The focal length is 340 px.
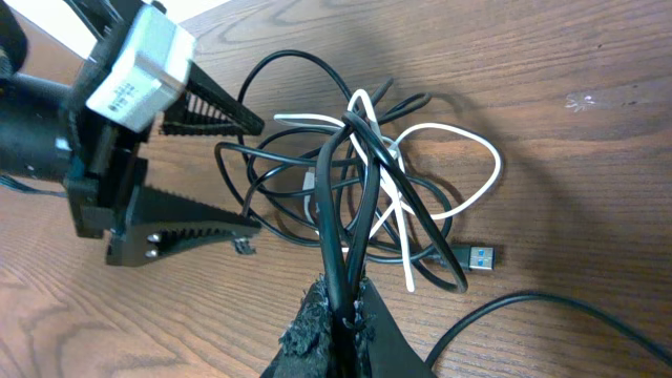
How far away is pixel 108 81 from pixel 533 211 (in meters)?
0.229

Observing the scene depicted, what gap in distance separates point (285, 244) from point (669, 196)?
0.242 metres

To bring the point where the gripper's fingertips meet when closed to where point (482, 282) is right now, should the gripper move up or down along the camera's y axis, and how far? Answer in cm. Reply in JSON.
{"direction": "down", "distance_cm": 2.1}

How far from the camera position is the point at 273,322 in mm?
254

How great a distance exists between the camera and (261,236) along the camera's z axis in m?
0.300

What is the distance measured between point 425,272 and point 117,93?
0.625 ft

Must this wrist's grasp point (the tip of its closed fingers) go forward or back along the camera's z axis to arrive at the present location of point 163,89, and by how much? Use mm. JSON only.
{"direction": "forward", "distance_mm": 51}

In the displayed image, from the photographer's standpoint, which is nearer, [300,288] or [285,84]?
[300,288]

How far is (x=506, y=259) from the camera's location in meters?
0.196

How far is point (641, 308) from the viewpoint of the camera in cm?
15.9

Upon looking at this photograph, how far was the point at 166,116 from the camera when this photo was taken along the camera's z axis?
0.257 m

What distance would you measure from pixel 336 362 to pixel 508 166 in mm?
200

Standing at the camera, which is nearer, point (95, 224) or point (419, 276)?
point (95, 224)

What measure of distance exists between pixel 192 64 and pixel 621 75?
27.7 cm

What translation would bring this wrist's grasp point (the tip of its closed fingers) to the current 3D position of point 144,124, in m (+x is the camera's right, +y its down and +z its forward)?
(-0.091, -0.065, 0.069)

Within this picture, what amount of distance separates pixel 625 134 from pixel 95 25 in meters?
0.296

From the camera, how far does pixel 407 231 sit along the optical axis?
23.4cm

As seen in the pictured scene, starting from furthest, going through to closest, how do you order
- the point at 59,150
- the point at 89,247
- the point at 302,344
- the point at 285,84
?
the point at 89,247 > the point at 285,84 > the point at 59,150 > the point at 302,344

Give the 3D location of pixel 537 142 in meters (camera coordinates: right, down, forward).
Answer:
(0.132, -0.029, 0.218)

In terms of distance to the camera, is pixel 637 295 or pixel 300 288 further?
pixel 300 288

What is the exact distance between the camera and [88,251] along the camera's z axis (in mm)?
440

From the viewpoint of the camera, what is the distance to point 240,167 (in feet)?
1.181

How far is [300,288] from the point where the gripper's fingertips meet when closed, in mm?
168

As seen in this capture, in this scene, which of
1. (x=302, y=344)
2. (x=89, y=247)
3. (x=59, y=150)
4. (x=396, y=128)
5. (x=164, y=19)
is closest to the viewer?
(x=302, y=344)

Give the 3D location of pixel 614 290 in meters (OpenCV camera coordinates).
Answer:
(0.139, 0.051, 0.166)

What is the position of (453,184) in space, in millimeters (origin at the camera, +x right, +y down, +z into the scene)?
(83, -2, 234)

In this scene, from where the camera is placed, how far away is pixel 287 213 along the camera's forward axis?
0.294 m
